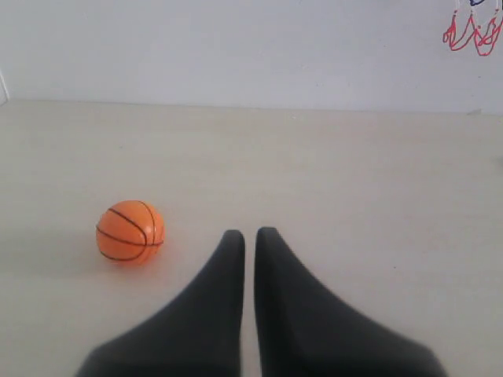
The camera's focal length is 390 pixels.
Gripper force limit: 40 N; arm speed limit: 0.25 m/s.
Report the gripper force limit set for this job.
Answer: The gripper force limit is 40 N.
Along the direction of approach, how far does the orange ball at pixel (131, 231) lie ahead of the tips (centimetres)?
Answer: ~20.8 cm
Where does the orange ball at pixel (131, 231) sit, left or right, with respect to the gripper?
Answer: left
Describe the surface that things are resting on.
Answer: A plain, light-coloured flat surface
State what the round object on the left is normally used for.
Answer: Playing basketball
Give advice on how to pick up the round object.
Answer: Grip it gently around its middle so it doesn't roll away
